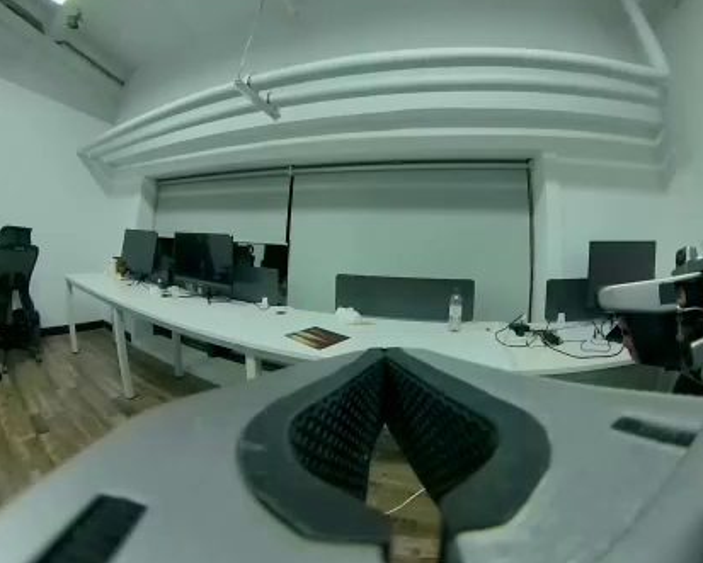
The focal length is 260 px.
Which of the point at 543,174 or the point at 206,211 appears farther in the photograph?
the point at 206,211

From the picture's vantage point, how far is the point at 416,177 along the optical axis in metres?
1.626

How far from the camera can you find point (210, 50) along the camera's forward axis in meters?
1.763

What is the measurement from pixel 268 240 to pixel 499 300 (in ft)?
5.808

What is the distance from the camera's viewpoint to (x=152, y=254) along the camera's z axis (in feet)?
6.433

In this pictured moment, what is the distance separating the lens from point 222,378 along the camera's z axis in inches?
83.87

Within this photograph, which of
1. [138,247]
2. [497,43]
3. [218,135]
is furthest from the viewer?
[138,247]

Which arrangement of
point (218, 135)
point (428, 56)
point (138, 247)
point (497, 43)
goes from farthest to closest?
point (138, 247), point (218, 135), point (497, 43), point (428, 56)

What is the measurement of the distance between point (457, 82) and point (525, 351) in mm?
1317

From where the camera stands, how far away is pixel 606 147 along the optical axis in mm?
1037

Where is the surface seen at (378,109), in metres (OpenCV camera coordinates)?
(0.154, -1.056, 1.349)

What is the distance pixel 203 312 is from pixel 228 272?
0.300 m

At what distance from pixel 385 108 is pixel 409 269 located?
107.3 centimetres

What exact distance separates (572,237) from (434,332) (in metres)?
1.022

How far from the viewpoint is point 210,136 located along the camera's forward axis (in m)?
1.778

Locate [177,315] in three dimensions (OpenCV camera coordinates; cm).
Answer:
(-97.8, 22.5, 136.0)

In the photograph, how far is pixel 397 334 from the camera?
4.196ft

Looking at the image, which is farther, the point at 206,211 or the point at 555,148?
the point at 206,211

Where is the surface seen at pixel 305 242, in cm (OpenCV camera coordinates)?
(-35.0, -28.9, 192.3)

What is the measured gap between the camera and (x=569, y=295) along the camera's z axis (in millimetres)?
1183

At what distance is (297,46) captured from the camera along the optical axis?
151.9cm

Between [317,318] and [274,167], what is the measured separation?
4.191 feet

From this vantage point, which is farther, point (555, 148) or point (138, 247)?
point (138, 247)
